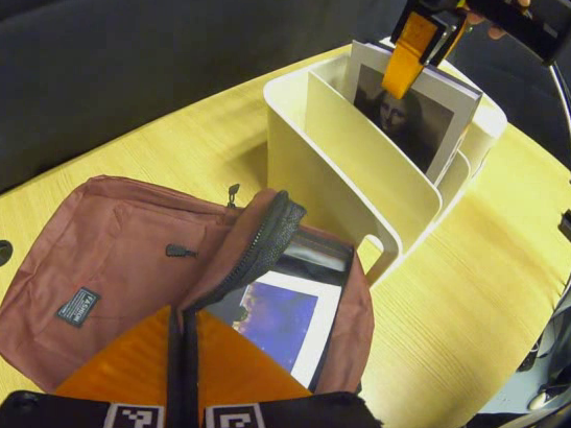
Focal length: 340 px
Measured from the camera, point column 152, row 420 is 6.3 cm away.
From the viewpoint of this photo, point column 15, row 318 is 24.3 cm away.
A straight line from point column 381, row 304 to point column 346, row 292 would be 8.8 cm long.
